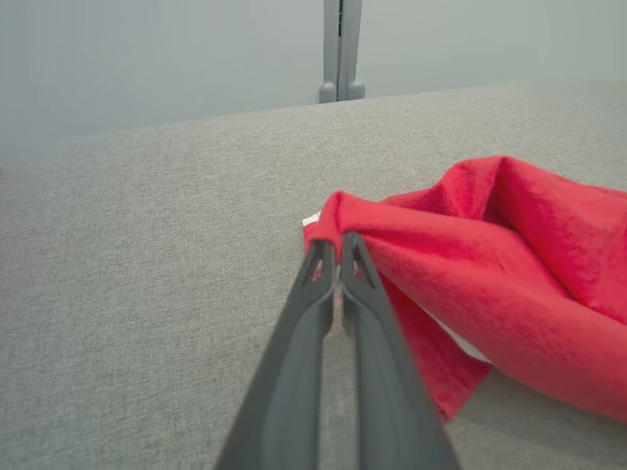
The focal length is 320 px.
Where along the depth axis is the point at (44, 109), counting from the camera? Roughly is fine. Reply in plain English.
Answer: From the lens, the point at (44, 109) is about 60 cm away.
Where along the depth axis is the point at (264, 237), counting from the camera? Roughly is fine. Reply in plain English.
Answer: From the lens, the point at (264, 237) is about 22 cm away.
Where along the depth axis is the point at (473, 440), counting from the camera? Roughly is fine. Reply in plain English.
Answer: From the lens, the point at (473, 440) is about 15 cm away.
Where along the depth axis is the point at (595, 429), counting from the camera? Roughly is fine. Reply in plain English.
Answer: From the lens, the point at (595, 429) is about 15 cm away.
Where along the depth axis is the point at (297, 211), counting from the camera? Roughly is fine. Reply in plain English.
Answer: From the lens, the point at (297, 211) is about 24 cm away.
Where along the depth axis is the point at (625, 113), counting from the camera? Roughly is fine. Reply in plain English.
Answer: From the lens, the point at (625, 113) is about 36 cm away.
